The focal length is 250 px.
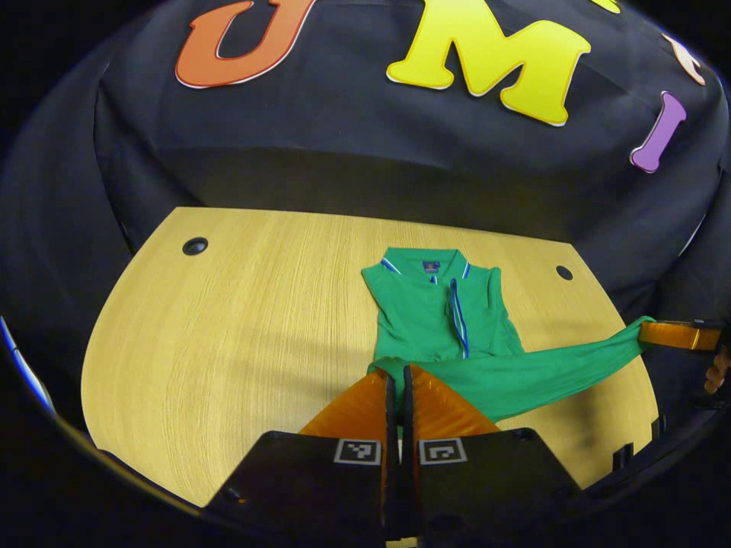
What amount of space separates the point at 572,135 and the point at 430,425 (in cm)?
46.9

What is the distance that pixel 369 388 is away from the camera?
0.116 m

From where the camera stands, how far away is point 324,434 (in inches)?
2.97

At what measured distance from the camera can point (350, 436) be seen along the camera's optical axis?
0.243ft

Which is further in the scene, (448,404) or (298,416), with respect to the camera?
(298,416)

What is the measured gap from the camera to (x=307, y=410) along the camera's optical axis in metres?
0.245

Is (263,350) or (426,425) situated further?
(263,350)

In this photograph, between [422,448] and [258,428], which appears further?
[258,428]

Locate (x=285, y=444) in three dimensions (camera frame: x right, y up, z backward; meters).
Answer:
(-0.030, -0.064, -0.060)

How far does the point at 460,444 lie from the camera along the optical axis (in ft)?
0.185

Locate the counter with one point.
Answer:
(226, 335)

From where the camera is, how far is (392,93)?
0.238 meters

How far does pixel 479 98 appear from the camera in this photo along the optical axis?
0.731 ft

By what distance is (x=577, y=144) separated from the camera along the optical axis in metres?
0.230

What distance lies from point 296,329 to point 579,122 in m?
0.573

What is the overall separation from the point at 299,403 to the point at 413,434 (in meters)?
0.227

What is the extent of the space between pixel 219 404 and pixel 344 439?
0.953ft

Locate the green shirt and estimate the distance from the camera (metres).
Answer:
(447,320), 0.333 metres

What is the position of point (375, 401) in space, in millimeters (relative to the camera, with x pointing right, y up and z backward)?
(3, -69, -102)
